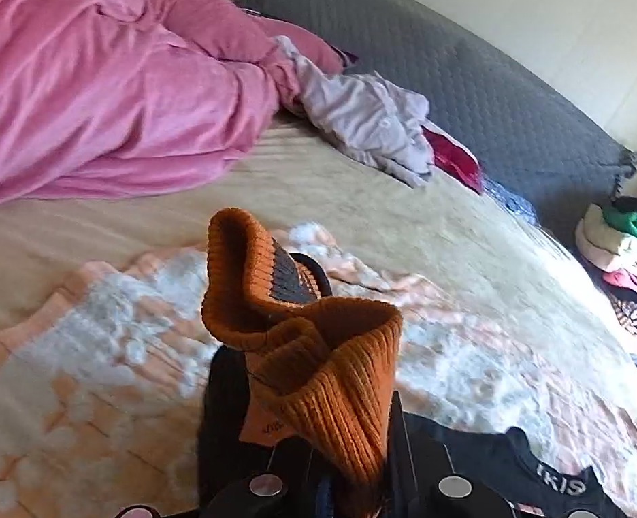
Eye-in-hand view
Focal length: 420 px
Depth-wise, of the surface at (50,353) and the surface at (445,7), the nearer is the surface at (50,353).
Depth-wise, of the surface at (441,44) and the surface at (67,202), the nearer is the surface at (67,202).
Depth-wise, of the surface at (413,128) and the surface at (615,241), the nearer is the surface at (413,128).
The surface at (536,151) has a depth from the camera of 1.76 meters.
